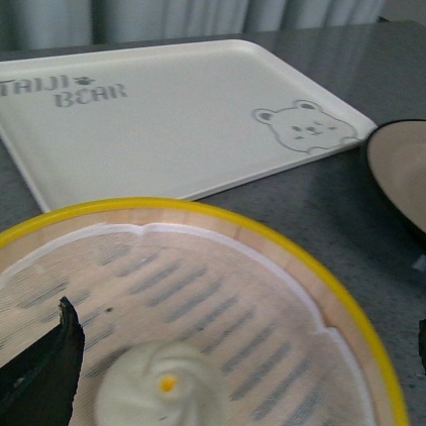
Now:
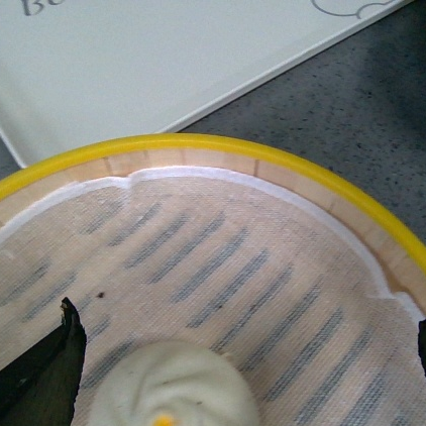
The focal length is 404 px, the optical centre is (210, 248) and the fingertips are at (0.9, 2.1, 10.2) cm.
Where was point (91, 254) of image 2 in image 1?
[103, 280]
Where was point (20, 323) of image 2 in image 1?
[40, 322]
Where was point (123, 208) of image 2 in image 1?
[131, 251]
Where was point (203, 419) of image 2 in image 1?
[195, 384]
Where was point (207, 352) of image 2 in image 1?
[195, 349]
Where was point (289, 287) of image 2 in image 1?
[252, 322]
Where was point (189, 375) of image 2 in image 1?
[186, 357]
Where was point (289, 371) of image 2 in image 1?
[249, 380]
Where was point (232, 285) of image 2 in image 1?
[211, 315]
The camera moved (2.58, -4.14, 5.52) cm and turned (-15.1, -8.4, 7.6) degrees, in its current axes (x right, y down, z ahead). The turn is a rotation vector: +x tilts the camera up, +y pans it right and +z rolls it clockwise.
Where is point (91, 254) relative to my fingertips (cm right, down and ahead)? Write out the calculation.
In image 1: (103, 280)
Lens distortion: small
Without the rotation = (103, 280) rotated by (15.1, 8.4, -7.6) degrees = (162, 183)
Parallax in x = 162 − 91 = 71 px
Pixels from centre = 162 − 210 = -48 px
Depth = (focal length × move right − pixels from centre × move ahead) / parallax = (404 × 2.58 − (-48) × 5.52) / 71 = (1042.32 − (-264.96)) / 71 = 1307.28 / 71 = 18.4 cm
Right of the camera = (x − centre x) × depth / focal length = (91 − 210) × 18.4 / 404 = -5.4 cm
Down from the camera = (y − centre y) × depth / focal length = (254 − 248) × 18.4 / 404 = 0.3 cm
From the fingertips = (right, down, depth) − fingertips = (-5.4, 0.3, 18.4) − (0.9, 2.1, 10.2) = (-6.3, -1.8, 8.2) cm
Between the fingers? no
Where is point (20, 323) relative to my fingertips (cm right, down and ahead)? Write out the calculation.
In image 1: (40, 322)
Lens distortion: small
Without the rotation = (40, 322) rotated by (15.1, 8.4, -7.6) degrees = (112, 230)
Parallax in y = 230 − 323 = -93 px
Pixels from centre = 230 − 248 = -18 px
Depth = (focal length × move down − pixels from centre × move ahead) / parallax = (404 × (-4.14) − (-18) × 5.52) / (-93) = (-1672.56 − (-99.36)) / (-93) = -1573.2 / (-93) = 16.9 cm
Right of the camera = (x − centre x) × depth / focal length = (20 − 210) × 16.9 / 404 = -7.9 cm
Down from the camera = (y − centre y) × depth / focal length = (323 − 248) × 16.9 / 404 = 3.1 cm
From the fingertips = (right, down, depth) − fingertips = (-7.9, 3.1, 16.9) − (0.9, 2.1, 10.2) = (-8.8, 1.0, 6.7) cm
Between the fingers? no
